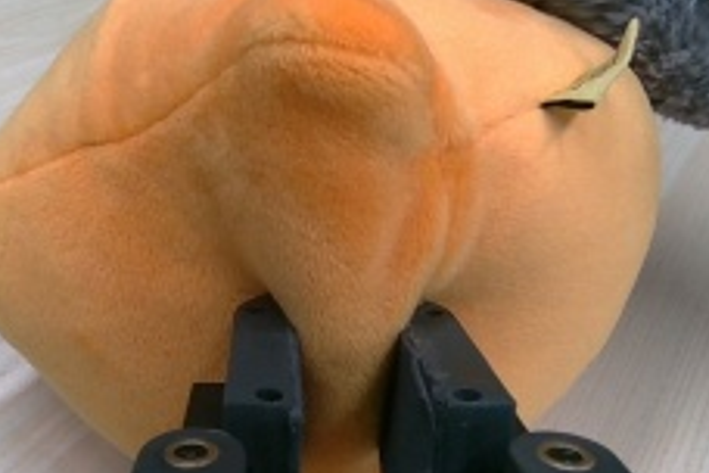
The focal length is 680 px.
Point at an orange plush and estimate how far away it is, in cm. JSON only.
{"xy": [281, 138], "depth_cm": 8.2}
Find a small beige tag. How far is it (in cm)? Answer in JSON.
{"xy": [579, 98], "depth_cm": 9.8}
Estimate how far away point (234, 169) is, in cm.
8.6
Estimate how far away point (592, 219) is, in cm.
10.5
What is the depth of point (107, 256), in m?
0.099
